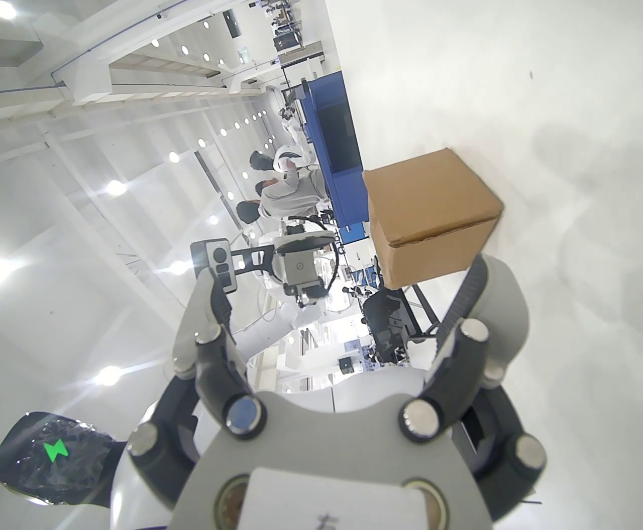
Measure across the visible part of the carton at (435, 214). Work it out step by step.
True span ≈ 10.3 cm
Endpoints: (419, 156), (452, 273)
Apparent span = √((452 - 419)² + (273 - 156)²) = 122 px
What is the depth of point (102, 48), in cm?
343.6
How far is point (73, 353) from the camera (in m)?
2.96
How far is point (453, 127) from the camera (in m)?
0.20
